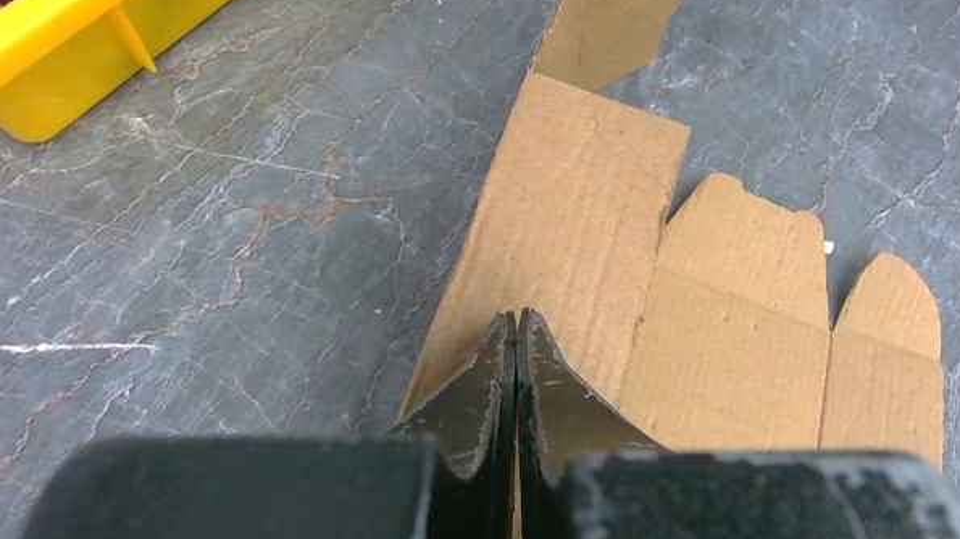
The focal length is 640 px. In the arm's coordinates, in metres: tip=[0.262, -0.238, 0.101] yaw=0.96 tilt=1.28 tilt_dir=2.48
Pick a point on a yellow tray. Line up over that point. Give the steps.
Yellow tray: pixel (81, 33)
Spot straight below the gripper: (479, 398)
Offset right in the picture ≈ -0.139 m
Offset up in the picture ≈ 0.106 m
Picture right, in the arm's axes = (cos(yaw), sin(yaw)) = (cos(0.96), sin(0.96)) = (0.574, 0.819)
Picture up, in the arm's axes = (-sin(yaw), cos(yaw)) = (-0.819, 0.574)
Move = offset right · picture right + offset up · picture up = -0.139 · (0.574, 0.819) + 0.106 · (-0.819, 0.574) = (-0.167, -0.053) m
New position = tip + move = (0.262, -0.238) + (-0.167, -0.053) = (0.095, -0.291) m
Distance to move = √((-0.167)² + (-0.053)²) = 0.175 m
Already lined up (within 0.02 m)? 0.175 ≥ 0.02, so no
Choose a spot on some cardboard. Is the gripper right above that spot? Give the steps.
Cardboard: pixel (689, 318)
Spot straight below the gripper: (479, 398)
Offset right in the picture ≈ 0.085 m
Offset up in the picture ≈ 0.034 m
Picture right, in the arm's axes = (cos(yaw), sin(yaw)) = (cos(0.96), sin(0.96)) = (0.574, 0.819)
Picture up, in the arm's axes = (-sin(yaw), cos(yaw)) = (-0.819, 0.574)
Move = offset right · picture right + offset up · picture up = 0.085 · (0.574, 0.819) + 0.034 · (-0.819, 0.574) = (0.021, 0.089) m
New position = tip + move = (0.262, -0.238) + (0.021, 0.089) = (0.283, -0.149) m
Distance to move = √(0.021² + 0.089²) = 0.091 m
Lined up (within 0.02 m)? 0.091 ≥ 0.02, so no
